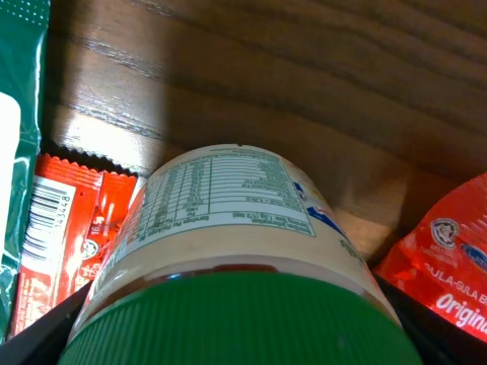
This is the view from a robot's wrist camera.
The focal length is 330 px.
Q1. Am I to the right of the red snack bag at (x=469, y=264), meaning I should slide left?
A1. nope

